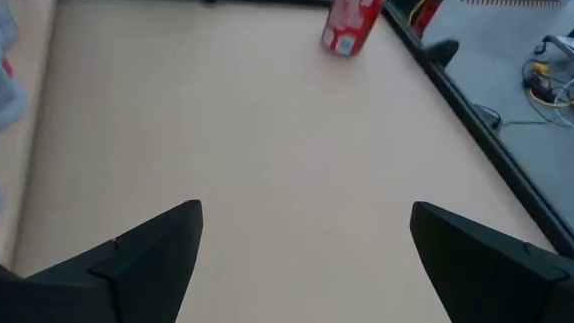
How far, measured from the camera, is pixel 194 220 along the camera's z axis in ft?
0.317

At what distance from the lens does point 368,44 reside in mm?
519

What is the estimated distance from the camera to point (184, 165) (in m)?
0.308

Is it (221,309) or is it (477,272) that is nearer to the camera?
(477,272)

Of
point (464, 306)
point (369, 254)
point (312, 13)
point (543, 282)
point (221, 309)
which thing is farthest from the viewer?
point (312, 13)

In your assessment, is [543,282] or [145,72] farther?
[145,72]

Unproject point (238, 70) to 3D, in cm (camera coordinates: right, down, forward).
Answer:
(-6.2, -11.6, 41.1)

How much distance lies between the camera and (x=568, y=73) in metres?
2.564

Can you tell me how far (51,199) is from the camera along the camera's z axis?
26.0cm

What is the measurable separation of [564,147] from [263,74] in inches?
92.56

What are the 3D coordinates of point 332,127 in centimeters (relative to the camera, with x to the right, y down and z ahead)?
(5.4, -4.0, 38.6)

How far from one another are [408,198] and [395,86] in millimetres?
191

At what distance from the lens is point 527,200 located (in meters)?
0.376

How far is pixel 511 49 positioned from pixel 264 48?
3005mm

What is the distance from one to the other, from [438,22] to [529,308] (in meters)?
3.139

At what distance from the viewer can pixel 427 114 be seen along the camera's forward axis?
44.3 centimetres

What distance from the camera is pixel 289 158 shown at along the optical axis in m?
0.343

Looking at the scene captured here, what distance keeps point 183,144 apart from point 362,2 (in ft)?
0.946

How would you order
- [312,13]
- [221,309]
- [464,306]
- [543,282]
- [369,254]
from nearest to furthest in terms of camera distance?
[543,282], [464,306], [221,309], [369,254], [312,13]

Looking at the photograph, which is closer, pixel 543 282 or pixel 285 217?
pixel 543 282

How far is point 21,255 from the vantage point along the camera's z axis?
0.755 feet

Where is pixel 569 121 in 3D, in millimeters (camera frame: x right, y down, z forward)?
(1887, -268, 2196)

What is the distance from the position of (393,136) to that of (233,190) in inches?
8.40
